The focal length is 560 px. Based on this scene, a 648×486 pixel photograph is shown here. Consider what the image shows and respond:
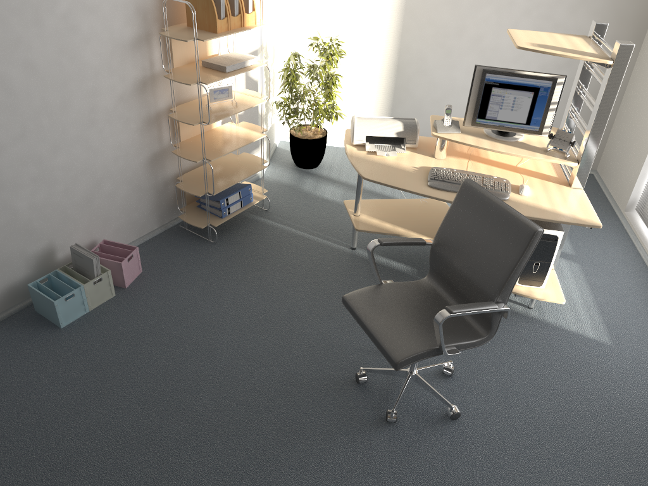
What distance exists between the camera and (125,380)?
9.41ft

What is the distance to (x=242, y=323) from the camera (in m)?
3.26

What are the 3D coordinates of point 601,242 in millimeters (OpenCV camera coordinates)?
(2081, -2, 4209)

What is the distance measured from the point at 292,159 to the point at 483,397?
2902mm

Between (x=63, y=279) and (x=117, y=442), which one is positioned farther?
(x=63, y=279)

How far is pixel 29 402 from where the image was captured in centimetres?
272

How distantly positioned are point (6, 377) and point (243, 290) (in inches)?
53.2

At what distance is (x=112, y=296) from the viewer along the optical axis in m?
3.39

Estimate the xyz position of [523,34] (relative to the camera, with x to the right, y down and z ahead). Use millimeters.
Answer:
(1165, -1221, 3285)

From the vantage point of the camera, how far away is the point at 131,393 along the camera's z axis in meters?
2.80

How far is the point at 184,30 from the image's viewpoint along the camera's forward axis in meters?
3.32

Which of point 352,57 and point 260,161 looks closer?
point 260,161

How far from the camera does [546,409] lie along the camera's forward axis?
2862 mm

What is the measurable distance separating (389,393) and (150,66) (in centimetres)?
239

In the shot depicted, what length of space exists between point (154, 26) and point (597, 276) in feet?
10.8

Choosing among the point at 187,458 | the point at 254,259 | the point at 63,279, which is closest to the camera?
the point at 187,458

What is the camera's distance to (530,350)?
3.21 metres

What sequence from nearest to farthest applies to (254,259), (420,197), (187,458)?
1. (187,458)
2. (254,259)
3. (420,197)

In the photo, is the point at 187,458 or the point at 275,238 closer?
the point at 187,458

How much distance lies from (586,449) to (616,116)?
332cm

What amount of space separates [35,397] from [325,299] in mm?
1654

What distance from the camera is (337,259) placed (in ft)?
12.6

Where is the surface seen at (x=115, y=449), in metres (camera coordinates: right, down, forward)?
(-0.94, 0.93, 2.53)
